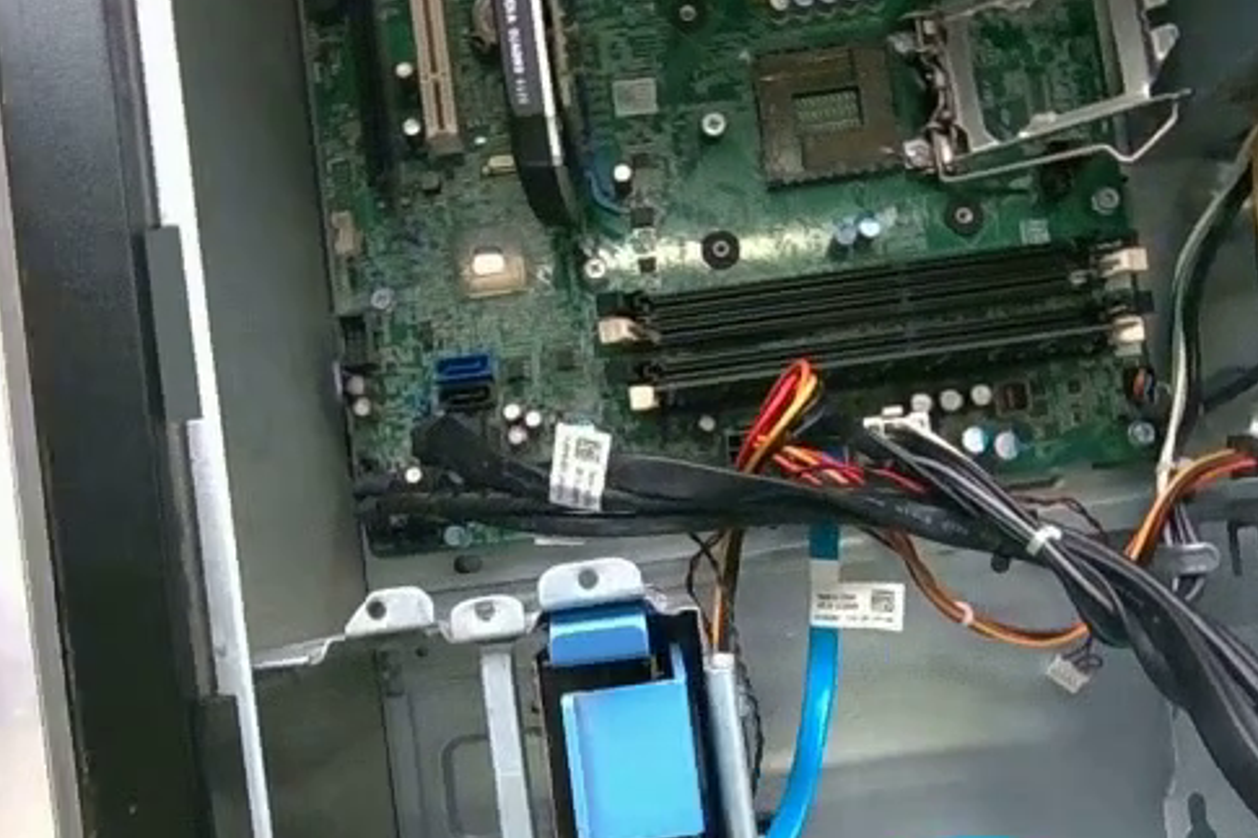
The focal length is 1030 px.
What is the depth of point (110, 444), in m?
0.159
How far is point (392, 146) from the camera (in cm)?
31.6
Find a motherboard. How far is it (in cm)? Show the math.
Location: (649, 143)
Endpoints: (323, 194), (1122, 176)
Size in pixels = √((1122 - 323)² + (194 - 176)²) = 799 px
True size ≈ 24.5 cm
Distance from the camera = focal length · true size / size in pixels = 1030 · 24.5 / 799 = 31.6 cm
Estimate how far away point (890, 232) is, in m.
0.314
